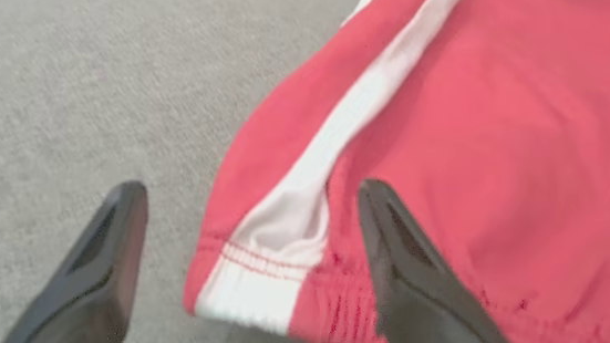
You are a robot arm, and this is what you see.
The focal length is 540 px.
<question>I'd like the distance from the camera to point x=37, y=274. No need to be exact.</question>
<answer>6 inches</answer>
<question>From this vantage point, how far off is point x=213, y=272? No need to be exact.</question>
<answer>5 inches</answer>
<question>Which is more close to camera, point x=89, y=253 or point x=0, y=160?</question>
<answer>Point x=89, y=253</answer>
